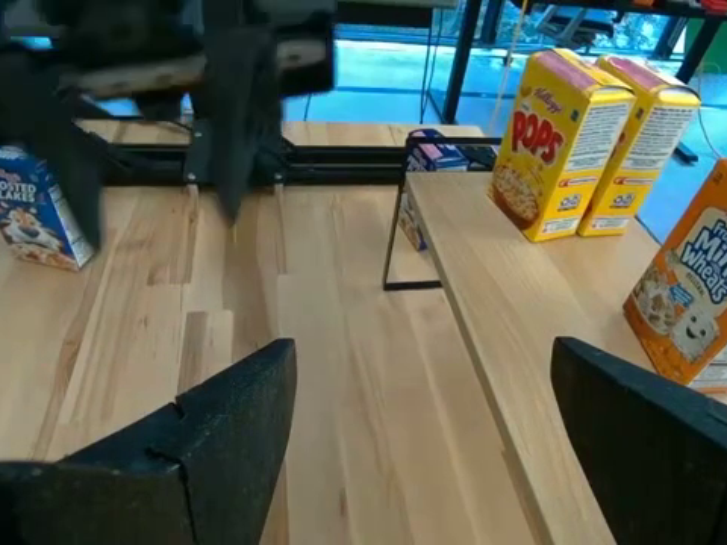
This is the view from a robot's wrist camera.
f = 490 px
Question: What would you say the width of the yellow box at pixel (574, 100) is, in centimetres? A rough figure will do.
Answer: About 8 centimetres across.

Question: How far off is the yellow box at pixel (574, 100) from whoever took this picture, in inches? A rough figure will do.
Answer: The depth is 13 inches.

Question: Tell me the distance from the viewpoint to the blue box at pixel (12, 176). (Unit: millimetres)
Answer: About 430 millimetres.

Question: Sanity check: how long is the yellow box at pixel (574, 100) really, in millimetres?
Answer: Somewhere around 128 millimetres.

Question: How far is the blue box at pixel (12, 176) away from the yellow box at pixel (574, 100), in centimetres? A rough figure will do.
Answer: I'd say 47 centimetres.

